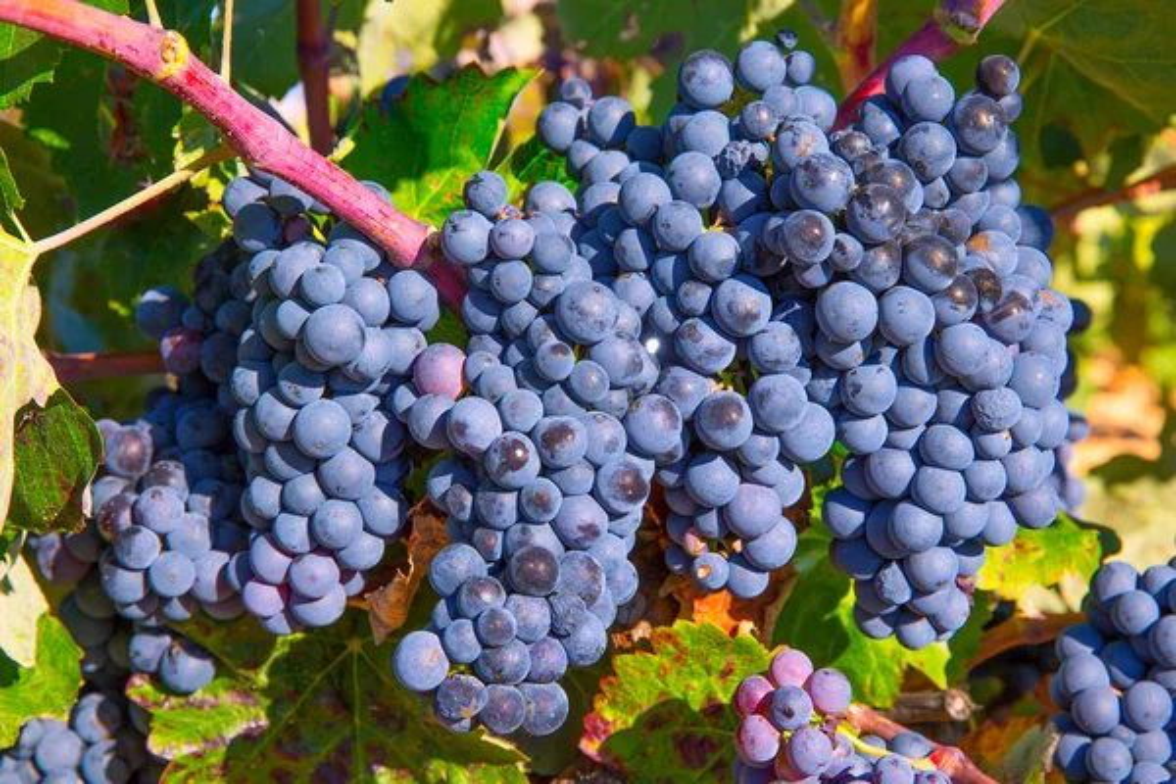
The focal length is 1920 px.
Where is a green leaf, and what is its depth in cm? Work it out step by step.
Location: (436, 138)
Edges: (377, 181), (534, 71)
Apparent size = sqrt((534 - 377)**2 + (181 - 71)**2) = 192 px
Real size ~ 6.2 cm
Distance = focal length * real size / apparent size = 1920 * 6.2 / 192 = 62.0 cm
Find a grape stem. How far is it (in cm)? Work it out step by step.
Location: (134, 200)
Edges: (34, 251), (230, 149)
Apparent size = sqrt((230 - 34)**2 + (251 - 149)**2) = 221 px
Real size ~ 6.0 cm
Distance = focal length * real size / apparent size = 1920 * 6.0 / 221 = 52.1 cm
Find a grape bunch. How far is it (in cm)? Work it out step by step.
Location: (532, 467)
Edges: (512, 730), (555, 185)
Apparent size = sqrt((555 - 512)**2 + (730 - 185)**2) = 547 px
Real size ~ 14.2 cm
Distance = focal length * real size / apparent size = 1920 * 14.2 / 547 = 49.8 cm
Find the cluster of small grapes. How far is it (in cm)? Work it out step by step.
Location: (937, 351)
Edges: (931, 639), (949, 87)
Apparent size = sqrt((949 - 931)**2 + (639 - 87)**2) = 552 px
Real size ~ 15.1 cm
Distance = focal length * real size / apparent size = 1920 * 15.1 / 552 = 52.5 cm
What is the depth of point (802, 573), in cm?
62.5
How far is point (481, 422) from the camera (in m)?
0.49
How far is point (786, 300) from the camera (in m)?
0.52
